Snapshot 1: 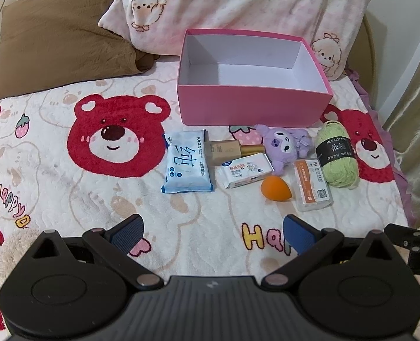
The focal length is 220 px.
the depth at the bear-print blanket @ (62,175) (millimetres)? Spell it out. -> Three hundred eighteen millimetres.
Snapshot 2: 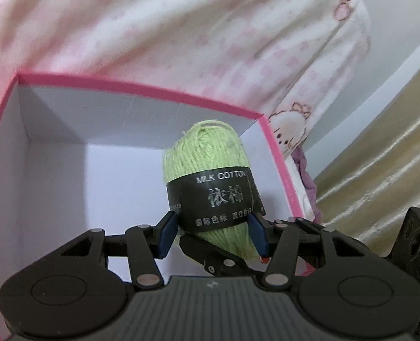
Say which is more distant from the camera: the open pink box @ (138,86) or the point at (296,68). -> The point at (296,68).
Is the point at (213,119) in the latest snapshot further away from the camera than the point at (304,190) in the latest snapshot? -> No.
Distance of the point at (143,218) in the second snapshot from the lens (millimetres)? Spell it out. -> Two hundred thirty-five millimetres.
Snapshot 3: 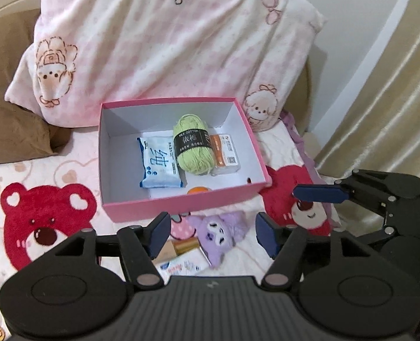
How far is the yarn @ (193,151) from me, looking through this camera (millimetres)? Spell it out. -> Four hundred nine millimetres.
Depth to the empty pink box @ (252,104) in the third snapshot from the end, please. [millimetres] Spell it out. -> Three hundred forty-eight millimetres.
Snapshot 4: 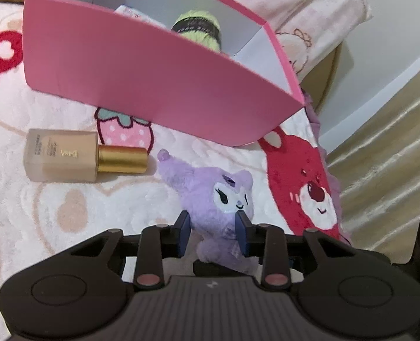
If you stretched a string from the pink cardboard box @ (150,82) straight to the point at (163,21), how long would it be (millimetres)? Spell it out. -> One hundred ninety-nine millimetres.
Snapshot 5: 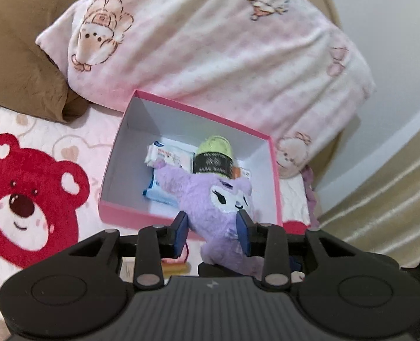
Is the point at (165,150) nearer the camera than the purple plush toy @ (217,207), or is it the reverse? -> The purple plush toy @ (217,207).
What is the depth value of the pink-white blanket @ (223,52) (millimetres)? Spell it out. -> Three hundred forty millimetres.
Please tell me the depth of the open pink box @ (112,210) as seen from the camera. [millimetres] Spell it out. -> Two hundred fifty-two millimetres.
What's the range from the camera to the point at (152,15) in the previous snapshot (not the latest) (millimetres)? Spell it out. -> Two hundred seventy-seven millimetres.
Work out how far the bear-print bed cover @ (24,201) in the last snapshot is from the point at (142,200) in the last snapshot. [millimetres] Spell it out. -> Two hundred seventeen millimetres.
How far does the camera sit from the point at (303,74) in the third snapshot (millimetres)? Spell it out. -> Six hundred thirty-nine millimetres.
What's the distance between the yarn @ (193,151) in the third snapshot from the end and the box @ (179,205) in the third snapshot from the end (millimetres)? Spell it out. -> One hundred seven millimetres.
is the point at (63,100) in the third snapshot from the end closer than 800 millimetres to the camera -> Yes.
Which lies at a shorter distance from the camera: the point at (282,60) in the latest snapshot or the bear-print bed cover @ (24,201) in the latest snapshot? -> The bear-print bed cover @ (24,201) in the latest snapshot.
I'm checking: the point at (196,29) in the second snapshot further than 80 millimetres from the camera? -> Yes.
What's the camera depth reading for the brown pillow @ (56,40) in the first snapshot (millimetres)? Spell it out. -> Three hundred ninety-six millimetres.
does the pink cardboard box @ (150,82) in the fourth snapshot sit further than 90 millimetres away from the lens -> Yes.
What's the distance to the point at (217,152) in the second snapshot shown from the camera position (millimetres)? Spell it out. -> One hundred fifty-three millimetres.
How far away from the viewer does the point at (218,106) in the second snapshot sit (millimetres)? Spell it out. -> Two hundred thirty-seven millimetres.
